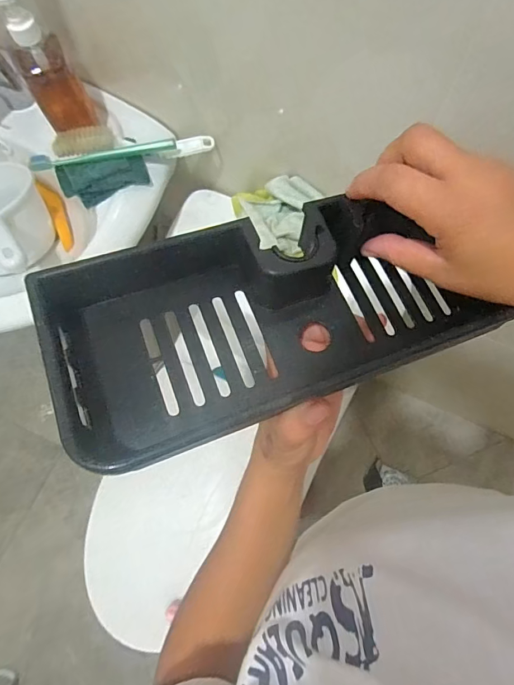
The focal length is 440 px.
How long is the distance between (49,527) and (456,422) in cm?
119.3

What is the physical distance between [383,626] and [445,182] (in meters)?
0.22

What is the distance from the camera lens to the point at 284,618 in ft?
0.74

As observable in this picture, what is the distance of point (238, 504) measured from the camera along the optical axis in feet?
1.11

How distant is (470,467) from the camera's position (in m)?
1.27

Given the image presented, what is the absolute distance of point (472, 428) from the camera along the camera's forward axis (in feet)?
4.22

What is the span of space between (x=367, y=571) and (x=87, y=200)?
0.55 meters

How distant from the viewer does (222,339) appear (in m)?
0.27

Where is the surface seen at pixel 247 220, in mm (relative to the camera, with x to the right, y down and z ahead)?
(-5, -72, 257)

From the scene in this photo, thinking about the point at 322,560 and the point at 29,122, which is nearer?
the point at 322,560

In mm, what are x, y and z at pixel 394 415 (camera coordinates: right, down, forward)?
(426, 221, 1336)

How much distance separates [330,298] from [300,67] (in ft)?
1.59

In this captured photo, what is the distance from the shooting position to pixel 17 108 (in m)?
0.65

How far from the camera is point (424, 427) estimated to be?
4.332 ft

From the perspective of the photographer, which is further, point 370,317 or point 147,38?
point 147,38

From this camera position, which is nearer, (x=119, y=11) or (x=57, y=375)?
(x=57, y=375)

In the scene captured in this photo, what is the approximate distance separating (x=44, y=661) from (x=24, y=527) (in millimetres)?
335

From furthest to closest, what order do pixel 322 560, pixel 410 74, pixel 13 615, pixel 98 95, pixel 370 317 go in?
pixel 13 615 → pixel 98 95 → pixel 410 74 → pixel 370 317 → pixel 322 560

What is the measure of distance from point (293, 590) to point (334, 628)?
0.100 ft

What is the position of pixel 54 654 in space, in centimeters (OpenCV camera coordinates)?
(-51.7, 80.4, 121.9)

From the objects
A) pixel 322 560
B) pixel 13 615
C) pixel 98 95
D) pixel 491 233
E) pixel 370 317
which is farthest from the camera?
pixel 13 615

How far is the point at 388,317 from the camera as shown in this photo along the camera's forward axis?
0.28 m

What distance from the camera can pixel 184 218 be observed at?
0.73 meters
